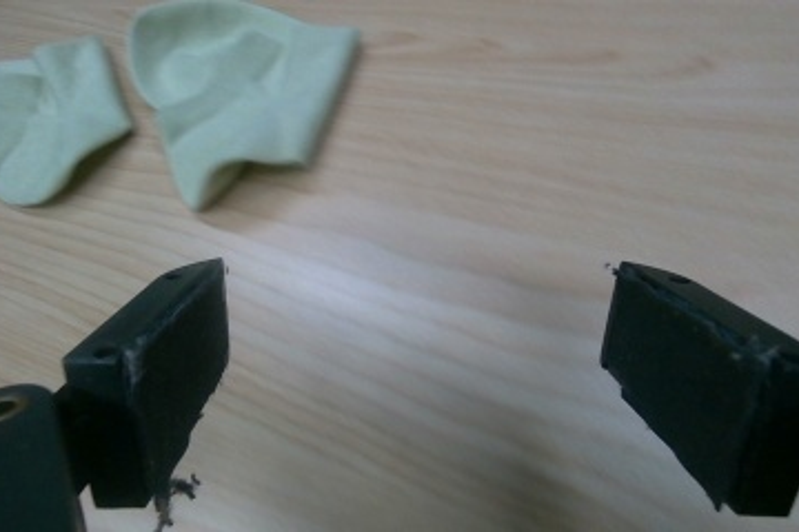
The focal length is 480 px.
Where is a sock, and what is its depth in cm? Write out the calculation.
Position in the image: (238, 69)
Edge pixels: (155, 115), (357, 33)
Size in pixels = sqrt((357 - 155)**2 + (115 - 33)**2) = 218 px
Physical size ~ 9.6 cm
Depth = focal length * physical size / size in pixels = 480 * 9.6 / 218 = 21.1 cm
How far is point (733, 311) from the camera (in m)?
0.073
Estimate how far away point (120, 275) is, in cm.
17.7
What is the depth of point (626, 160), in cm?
16.7
